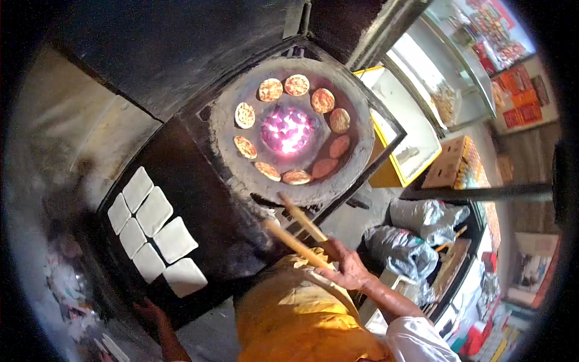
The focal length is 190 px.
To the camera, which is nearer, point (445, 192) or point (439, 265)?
point (439, 265)

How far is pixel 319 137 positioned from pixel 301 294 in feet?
1.900

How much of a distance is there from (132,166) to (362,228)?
1463 millimetres

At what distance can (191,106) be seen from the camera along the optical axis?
1.862ft

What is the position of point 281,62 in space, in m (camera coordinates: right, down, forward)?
(-0.014, -0.467, 0.603)

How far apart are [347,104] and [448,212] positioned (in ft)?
2.912

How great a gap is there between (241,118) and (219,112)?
90 millimetres

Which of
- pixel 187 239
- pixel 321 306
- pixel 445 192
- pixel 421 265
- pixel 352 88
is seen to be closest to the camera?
pixel 321 306

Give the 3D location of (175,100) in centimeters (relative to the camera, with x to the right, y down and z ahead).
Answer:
(-37.2, -28.2, 50.5)

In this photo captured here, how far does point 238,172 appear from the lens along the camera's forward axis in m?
0.551

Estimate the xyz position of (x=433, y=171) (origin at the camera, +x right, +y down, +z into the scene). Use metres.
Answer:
(1.142, -0.098, 1.081)

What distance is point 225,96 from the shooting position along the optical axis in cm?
58.9

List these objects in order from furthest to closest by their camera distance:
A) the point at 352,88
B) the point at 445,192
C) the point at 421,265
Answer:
the point at 445,192 → the point at 421,265 → the point at 352,88

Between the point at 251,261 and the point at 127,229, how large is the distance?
1.573 feet

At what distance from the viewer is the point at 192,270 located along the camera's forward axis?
48.8 cm

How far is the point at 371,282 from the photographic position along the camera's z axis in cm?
34.3

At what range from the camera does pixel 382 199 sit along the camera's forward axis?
1319mm

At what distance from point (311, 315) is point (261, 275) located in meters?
0.242

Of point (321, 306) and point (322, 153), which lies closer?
point (321, 306)

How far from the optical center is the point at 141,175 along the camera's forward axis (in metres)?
0.520

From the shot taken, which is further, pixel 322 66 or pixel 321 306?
pixel 322 66

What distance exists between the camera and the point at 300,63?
61.3 cm

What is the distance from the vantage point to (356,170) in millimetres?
569
